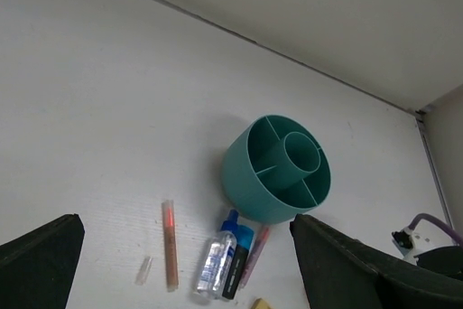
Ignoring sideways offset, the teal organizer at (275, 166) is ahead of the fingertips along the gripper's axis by 23 centimeters.
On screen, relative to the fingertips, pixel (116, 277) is lower.
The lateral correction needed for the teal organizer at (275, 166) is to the right.
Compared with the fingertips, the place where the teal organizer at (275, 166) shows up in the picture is higher.
